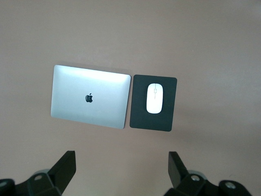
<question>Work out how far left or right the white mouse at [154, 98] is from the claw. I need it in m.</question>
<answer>0.094 metres right</answer>
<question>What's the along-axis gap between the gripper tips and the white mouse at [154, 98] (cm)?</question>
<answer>approximately 42.5 centimetres</answer>
